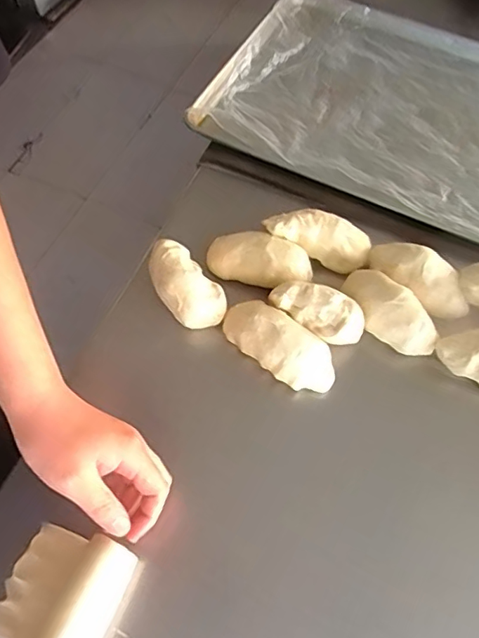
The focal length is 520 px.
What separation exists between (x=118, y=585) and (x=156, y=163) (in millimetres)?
1570

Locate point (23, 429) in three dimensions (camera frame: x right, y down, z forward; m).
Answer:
(-0.168, 0.085, 0.420)

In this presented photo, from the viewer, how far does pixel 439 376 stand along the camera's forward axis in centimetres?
59.7

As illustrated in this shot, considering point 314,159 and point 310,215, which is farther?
point 314,159

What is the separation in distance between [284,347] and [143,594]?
26.4cm

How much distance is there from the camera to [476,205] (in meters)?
0.711

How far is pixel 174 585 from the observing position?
498 mm

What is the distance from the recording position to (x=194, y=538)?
52.7 cm

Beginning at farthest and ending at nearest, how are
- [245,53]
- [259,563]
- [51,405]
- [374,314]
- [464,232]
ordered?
[245,53] > [464,232] > [374,314] > [259,563] > [51,405]

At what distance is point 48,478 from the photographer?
1.367 ft

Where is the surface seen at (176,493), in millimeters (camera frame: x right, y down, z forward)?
(-64, 179, 550)

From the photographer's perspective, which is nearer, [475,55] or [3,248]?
[3,248]

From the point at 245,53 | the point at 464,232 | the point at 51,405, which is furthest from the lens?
the point at 245,53

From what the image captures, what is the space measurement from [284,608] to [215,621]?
0.065 m

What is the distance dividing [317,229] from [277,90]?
12.16 inches

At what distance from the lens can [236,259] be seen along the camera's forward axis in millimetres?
621

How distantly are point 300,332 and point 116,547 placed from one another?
0.267m

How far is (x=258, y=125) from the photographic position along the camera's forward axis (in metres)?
0.749

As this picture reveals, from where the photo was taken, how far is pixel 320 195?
2.378 ft

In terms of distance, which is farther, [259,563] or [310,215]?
[310,215]

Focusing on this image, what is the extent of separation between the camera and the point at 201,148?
69.77 inches

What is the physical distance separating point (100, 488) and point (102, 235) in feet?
4.681

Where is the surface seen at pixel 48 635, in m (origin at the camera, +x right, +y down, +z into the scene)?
(-0.149, 0.248, 0.427)
